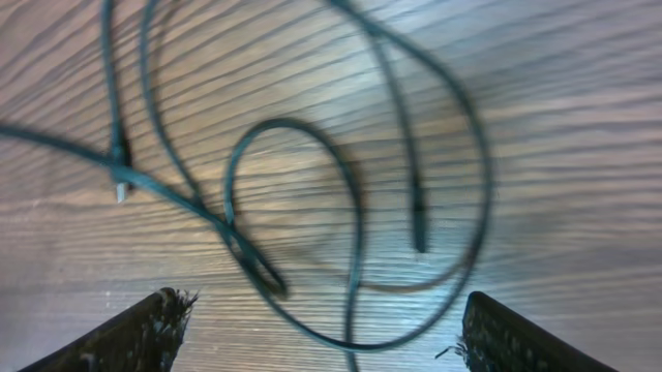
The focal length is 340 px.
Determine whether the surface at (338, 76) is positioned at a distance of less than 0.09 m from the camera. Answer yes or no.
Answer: no
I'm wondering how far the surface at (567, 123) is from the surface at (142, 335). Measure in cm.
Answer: 17.0 cm
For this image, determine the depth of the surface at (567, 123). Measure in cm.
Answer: 14.3 cm
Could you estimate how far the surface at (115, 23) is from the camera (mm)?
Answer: 191 mm
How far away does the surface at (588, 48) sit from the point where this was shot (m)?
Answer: 0.134 m
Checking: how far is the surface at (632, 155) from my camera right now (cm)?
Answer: 14.0 cm
